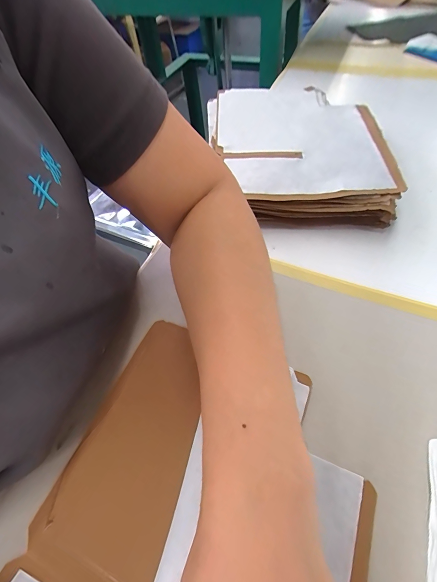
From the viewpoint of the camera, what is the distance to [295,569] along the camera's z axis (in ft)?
0.381

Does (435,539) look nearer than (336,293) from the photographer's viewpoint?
Yes

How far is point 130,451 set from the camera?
0.209m

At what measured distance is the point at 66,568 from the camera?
175 mm

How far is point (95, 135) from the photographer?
0.606 feet

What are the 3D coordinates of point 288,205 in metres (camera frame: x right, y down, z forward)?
(0.072, -0.088, 0.310)

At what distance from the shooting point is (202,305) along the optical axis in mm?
185

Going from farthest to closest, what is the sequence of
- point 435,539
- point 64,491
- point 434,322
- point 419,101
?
point 419,101, point 434,322, point 64,491, point 435,539

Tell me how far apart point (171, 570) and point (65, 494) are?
0.088m

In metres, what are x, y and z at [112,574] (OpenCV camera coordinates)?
(-0.061, 0.163, 0.173)

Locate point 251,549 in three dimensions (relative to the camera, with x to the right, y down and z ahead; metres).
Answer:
(0.013, 0.100, 0.116)

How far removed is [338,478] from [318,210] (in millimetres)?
239

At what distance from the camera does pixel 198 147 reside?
22.3 cm

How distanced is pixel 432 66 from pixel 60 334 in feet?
2.296

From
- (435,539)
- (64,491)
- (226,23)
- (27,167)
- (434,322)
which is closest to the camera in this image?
(27,167)

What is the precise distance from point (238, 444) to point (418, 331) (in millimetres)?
200

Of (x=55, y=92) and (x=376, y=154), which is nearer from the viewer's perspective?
(x=55, y=92)

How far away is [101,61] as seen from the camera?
0.171 meters

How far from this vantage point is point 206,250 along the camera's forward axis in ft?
0.646

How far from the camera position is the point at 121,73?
0.592 feet

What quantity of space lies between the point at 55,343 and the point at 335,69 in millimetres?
678

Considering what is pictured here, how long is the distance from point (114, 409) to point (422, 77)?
2.258ft

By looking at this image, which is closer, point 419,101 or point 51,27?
point 51,27
